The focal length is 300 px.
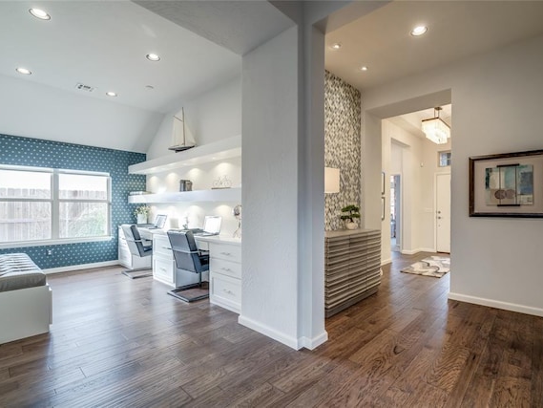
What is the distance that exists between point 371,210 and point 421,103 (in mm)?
1781

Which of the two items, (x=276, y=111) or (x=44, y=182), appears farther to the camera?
(x=44, y=182)

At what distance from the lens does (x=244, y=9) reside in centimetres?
240

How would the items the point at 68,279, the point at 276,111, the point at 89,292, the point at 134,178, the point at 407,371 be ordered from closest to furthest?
the point at 407,371, the point at 276,111, the point at 89,292, the point at 68,279, the point at 134,178

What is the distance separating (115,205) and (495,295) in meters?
6.74

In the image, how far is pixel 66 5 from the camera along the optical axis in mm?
2986

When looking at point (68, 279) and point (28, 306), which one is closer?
point (28, 306)

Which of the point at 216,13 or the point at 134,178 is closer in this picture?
the point at 216,13

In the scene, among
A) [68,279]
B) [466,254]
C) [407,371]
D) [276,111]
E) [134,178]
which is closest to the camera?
[407,371]

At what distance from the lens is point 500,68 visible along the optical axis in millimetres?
3431

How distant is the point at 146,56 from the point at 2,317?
3.24 meters

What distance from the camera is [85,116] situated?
219 inches

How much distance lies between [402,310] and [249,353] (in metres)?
1.88

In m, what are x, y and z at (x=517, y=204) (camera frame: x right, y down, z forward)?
(2.76, 0.01, 3.32)

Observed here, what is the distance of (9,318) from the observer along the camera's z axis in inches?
114

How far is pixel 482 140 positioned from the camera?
11.6ft

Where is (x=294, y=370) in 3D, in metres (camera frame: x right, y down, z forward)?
(0.17, 1.26, 2.30)

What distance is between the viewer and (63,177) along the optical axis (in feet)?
19.6

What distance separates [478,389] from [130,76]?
17.4ft

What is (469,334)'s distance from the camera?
2.77 metres

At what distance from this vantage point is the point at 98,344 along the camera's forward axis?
2.79 m

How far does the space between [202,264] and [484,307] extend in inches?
135

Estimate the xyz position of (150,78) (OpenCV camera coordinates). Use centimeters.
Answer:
(-181, -187, 461)
